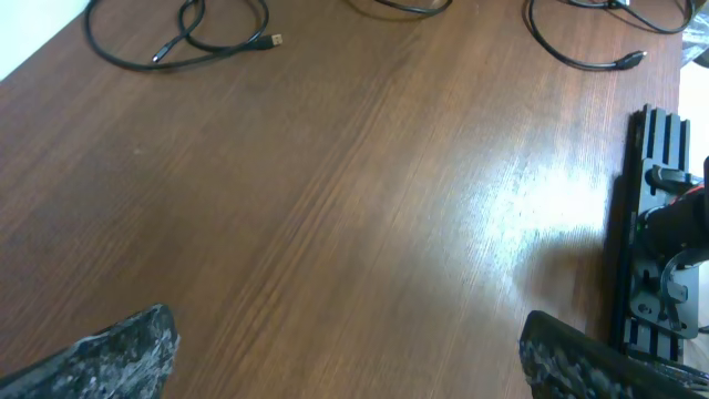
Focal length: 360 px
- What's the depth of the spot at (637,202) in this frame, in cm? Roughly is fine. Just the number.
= 41
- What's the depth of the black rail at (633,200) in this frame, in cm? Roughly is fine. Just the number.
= 42
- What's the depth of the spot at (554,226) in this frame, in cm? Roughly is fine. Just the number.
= 42
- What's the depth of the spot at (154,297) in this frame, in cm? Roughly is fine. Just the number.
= 35
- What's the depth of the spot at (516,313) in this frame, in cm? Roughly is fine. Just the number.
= 37
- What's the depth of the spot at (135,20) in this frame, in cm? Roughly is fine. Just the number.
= 48
